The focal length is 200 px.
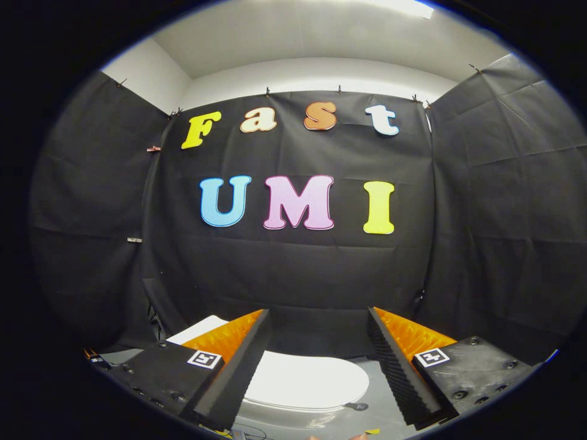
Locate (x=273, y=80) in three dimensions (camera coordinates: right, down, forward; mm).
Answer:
(-205, -1200, 1114)

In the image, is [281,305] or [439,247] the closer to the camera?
[439,247]

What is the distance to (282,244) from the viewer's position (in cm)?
99.5

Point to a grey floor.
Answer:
(380,391)

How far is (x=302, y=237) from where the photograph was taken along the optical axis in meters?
0.981

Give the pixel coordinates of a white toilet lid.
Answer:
[310, 380]

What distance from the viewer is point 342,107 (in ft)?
3.293

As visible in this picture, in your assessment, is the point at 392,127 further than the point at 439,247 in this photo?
Yes

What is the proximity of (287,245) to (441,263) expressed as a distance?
0.823 m

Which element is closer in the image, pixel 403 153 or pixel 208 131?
pixel 403 153

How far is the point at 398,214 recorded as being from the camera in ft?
2.963

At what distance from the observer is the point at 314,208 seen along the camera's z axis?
98.3 cm

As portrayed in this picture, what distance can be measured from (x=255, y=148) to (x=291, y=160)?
241mm

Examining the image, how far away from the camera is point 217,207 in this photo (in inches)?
42.09

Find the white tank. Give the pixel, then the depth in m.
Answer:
[197, 329], 0.586 m

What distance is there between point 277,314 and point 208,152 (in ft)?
3.901

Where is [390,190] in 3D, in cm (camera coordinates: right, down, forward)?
(49.5, -18.0, 92.0)

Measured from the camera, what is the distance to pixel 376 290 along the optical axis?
35.48 inches

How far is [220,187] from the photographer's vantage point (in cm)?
107.6

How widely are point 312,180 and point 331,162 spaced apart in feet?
0.503
